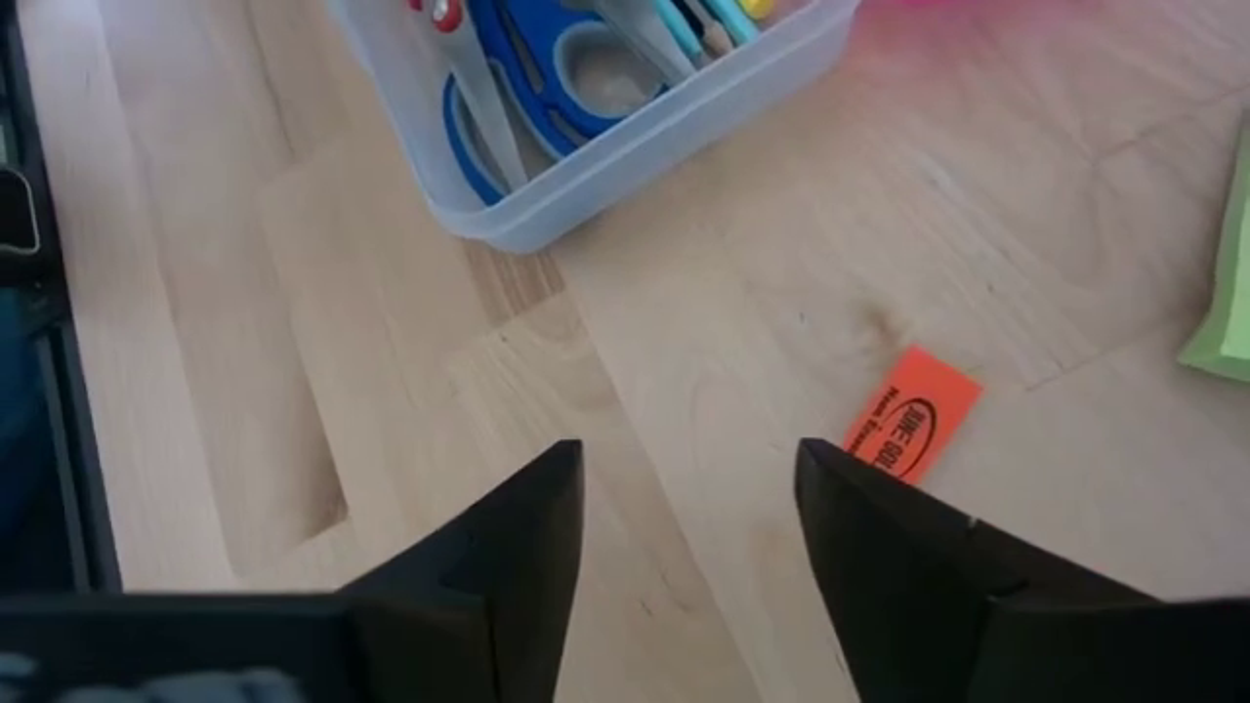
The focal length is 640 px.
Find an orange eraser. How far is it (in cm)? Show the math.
Pixel: (922, 401)
Edge pixels: (877, 393), (948, 441)
Span in the image = √((948 - 877)² + (441 - 393)²) = 86 px
Real span ≈ 2.0 cm
Distance from the camera = focal length × real span / span in the image = 640 × 2.0 / 86 = 14.9 cm
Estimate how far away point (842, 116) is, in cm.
18.2
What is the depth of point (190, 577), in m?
0.208
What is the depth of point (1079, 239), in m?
0.159
